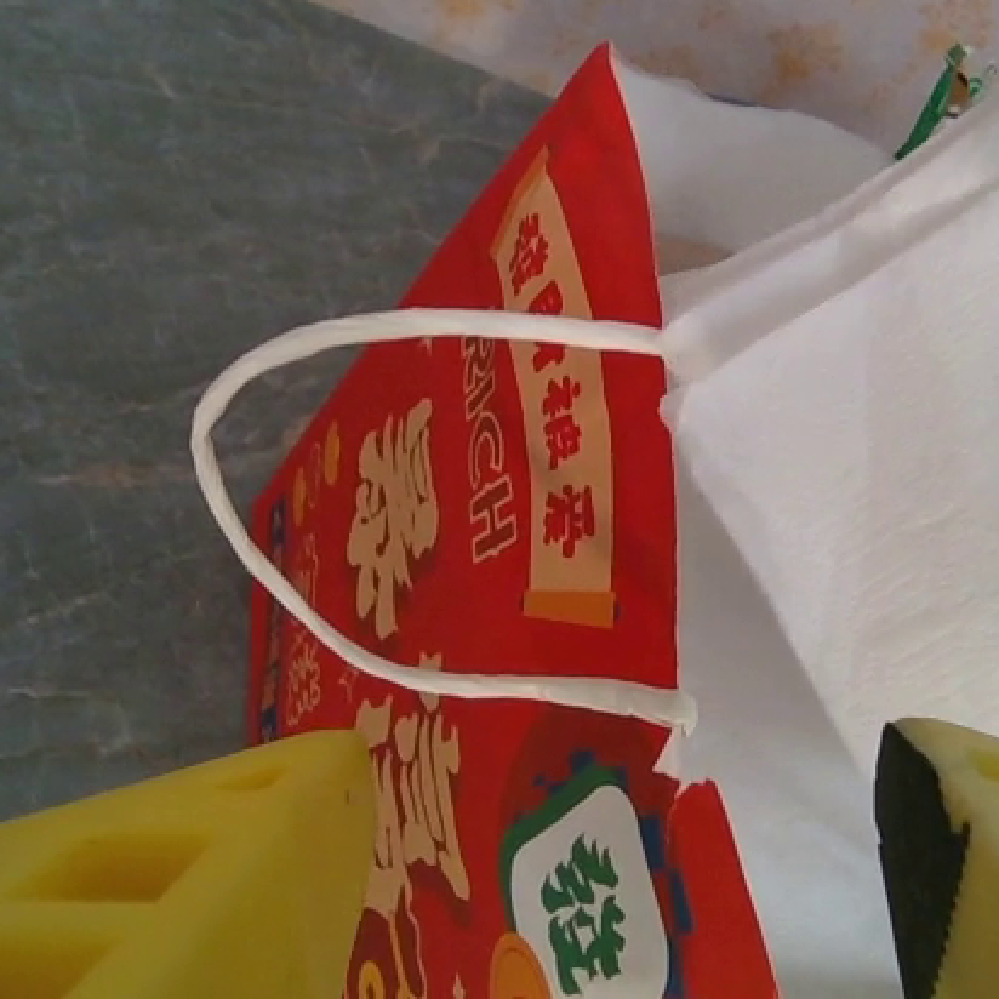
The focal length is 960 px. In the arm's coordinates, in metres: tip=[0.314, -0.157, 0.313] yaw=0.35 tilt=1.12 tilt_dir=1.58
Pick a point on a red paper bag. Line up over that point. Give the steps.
Red paper bag: pixel (466, 563)
Spot straight below the gripper: (108, 939)
Offset right in the image ~ 0.028 m
Offset up in the image ~ 0.068 m
Image right, in the arm's axes = (cos(yaw), sin(yaw)) = (cos(0.35), sin(0.35)) = (0.939, 0.343)
Image up, in the arm's axes = (-sin(yaw), cos(yaw)) = (-0.343, 0.939)
Move = offset right * image right + offset up * image up = 0.028 * (0.939, 0.343) + 0.068 * (-0.343, 0.939) = (0.003, 0.073) m
New position = tip + move = (0.314, -0.157) + (0.003, 0.073) = (0.317, -0.084) m
Length of the move = sqrt(0.003**2 + 0.073**2) = 0.073 m
Lined up before the move (within 0.02 m)? 0.073 >= 0.02, so no
